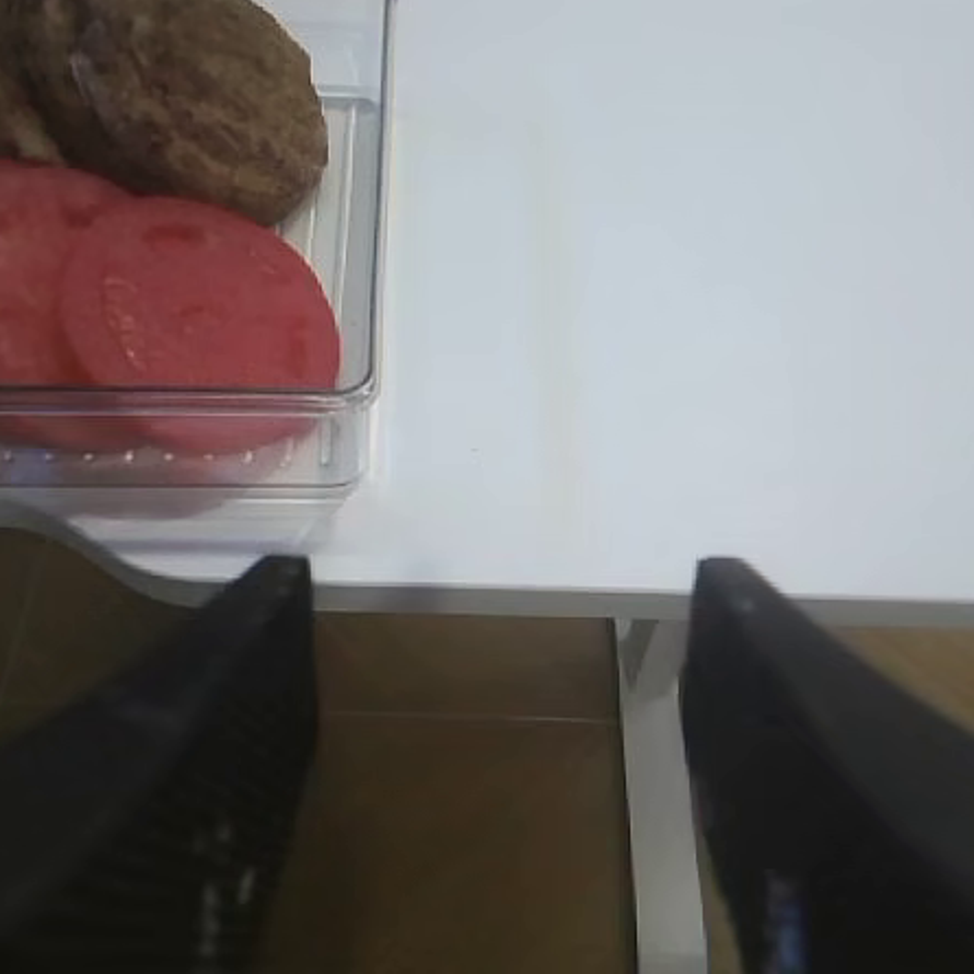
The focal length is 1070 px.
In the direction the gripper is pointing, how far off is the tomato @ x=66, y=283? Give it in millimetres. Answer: about 164mm
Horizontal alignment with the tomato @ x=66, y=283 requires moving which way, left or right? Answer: left
